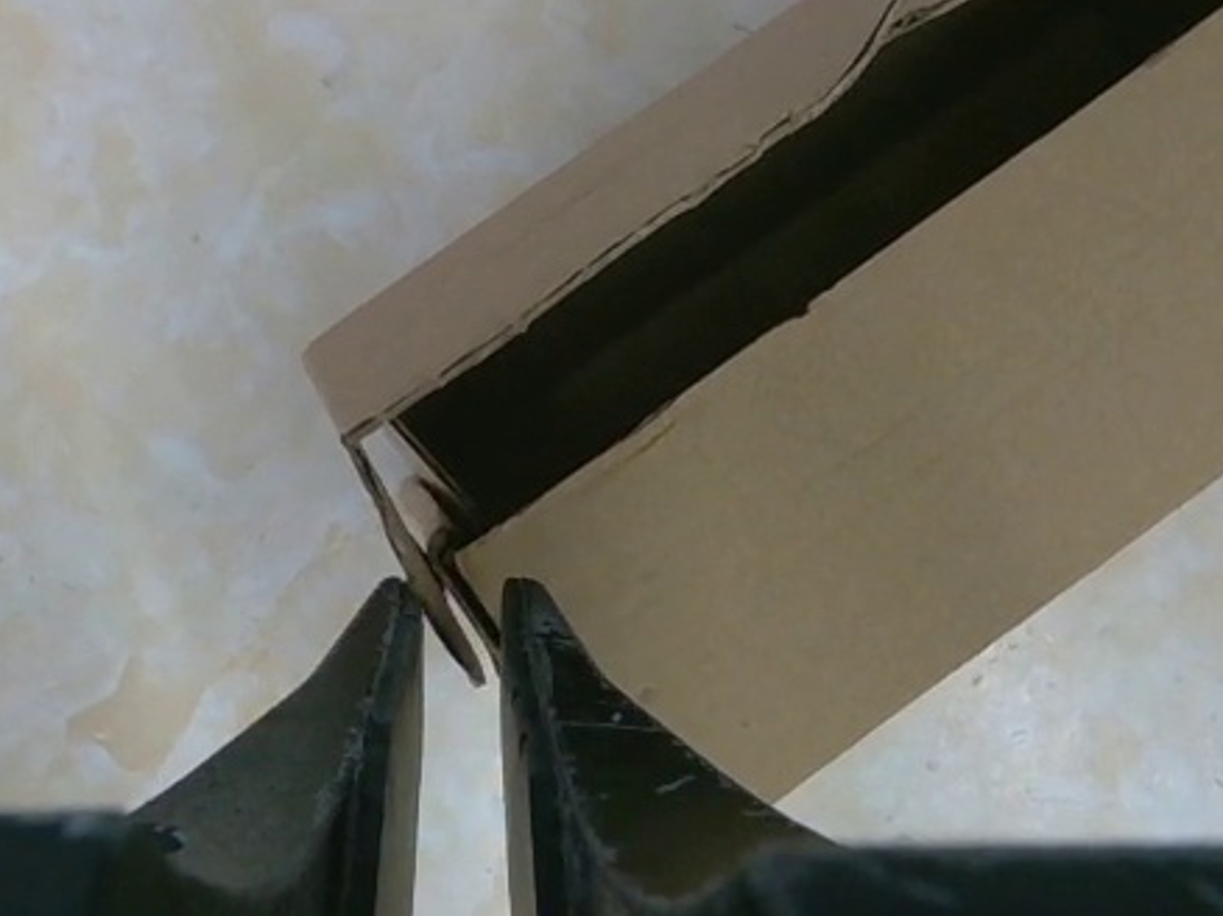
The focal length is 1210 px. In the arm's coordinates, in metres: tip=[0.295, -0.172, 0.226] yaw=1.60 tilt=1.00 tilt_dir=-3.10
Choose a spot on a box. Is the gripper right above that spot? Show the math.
Box: at (830, 364)
Going straight down, the gripper lands at: (464, 612)
Offset right in the image ≈ 0.054 m
Offset up in the image ≈ 0.036 m
Image right, in the arm's axes = (cos(yaw), sin(yaw)) = (cos(1.60), sin(1.60)) = (-0.029, 1.000)
Image up, in the arm's axes = (-sin(yaw), cos(yaw)) = (-1.000, -0.029)
Move = offset right * image right + offset up * image up = 0.054 * (-0.029, 1.000) + 0.036 * (-1.000, -0.029) = (-0.038, 0.053) m
New position = tip + move = (0.295, -0.172) + (-0.038, 0.053) = (0.257, -0.119) m
Length of the move = sqrt((-0.038)^2 + 0.053^2) = 0.065 m
Lined up (within 0.02 m)? 0.065 >= 0.02, so no
